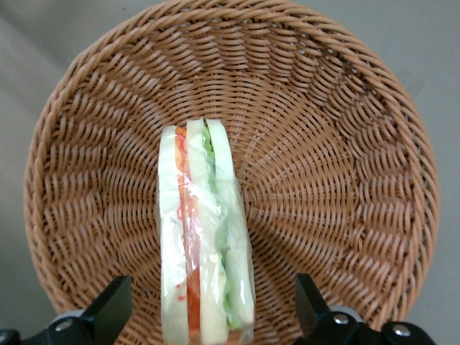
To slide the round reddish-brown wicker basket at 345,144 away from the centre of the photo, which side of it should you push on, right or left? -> left
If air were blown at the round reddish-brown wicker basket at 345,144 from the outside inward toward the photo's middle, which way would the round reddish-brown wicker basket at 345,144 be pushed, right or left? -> left
